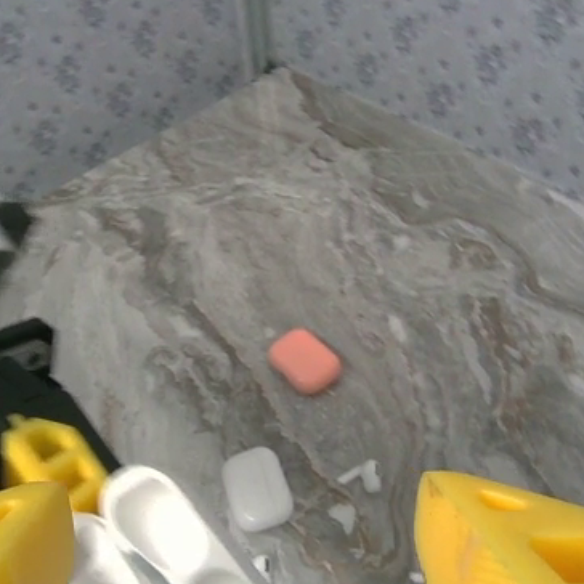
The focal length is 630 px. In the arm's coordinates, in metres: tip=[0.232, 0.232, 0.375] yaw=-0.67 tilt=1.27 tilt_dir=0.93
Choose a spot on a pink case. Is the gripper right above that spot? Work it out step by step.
Pink case: at (304, 361)
Where the gripper would land: below the image
Gap right in the image ≈ 0.017 m
Gap up in the image ≈ 0.286 m
Image right, in the arm's axes = (cos(yaw), sin(yaw)) = (cos(-0.67), sin(-0.67)) = (0.784, -0.621)
Image up, in the arm's axes = (-sin(yaw), cos(yaw)) = (0.621, 0.784)
Move = gap right * image right + gap up * image up = 0.017 * (0.784, -0.621) + 0.286 * (0.621, 0.784) = (0.191, 0.214) m
Target = tip + move = (0.232, 0.232) + (0.191, 0.214) = (0.423, 0.446) m
Distance to move = sqrt(0.191^2 + 0.214^2) = 0.287 m
Lined up (within 0.02 m)? 0.287 >= 0.02, so no
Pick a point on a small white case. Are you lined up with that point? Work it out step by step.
Small white case: at (257, 486)
Where the gripper would land: below the image
Gap right in the image ≈ -0.026 m
Gap up in the image ≈ 0.180 m
Image right, in the arm's axes = (cos(yaw), sin(yaw)) = (cos(-0.67), sin(-0.67)) = (0.784, -0.621)
Image up, in the arm's axes = (-sin(yaw), cos(yaw)) = (0.621, 0.784)
Move = gap right * image right + gap up * image up = -0.026 * (0.784, -0.621) + 0.180 * (0.621, 0.784) = (0.091, 0.157) m
Target = tip + move = (0.232, 0.232) + (0.091, 0.157) = (0.323, 0.389) m
Distance to move = sqrt(0.091^2 + 0.157^2) = 0.181 m
Lined up (within 0.02 m)? 0.181 >= 0.02, so no
